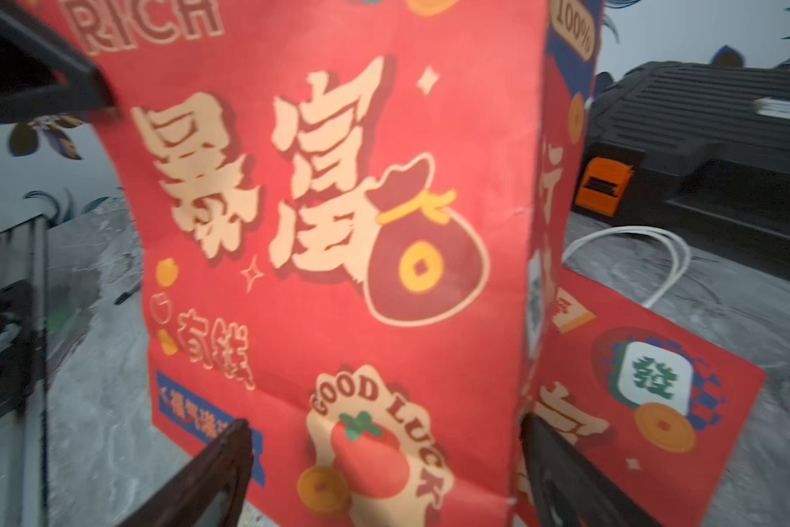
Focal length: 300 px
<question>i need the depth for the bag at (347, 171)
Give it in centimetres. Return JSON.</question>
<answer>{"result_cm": 9.2}</answer>
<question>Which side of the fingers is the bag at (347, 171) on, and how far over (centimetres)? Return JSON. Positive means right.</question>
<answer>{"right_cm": -1.4}</answer>
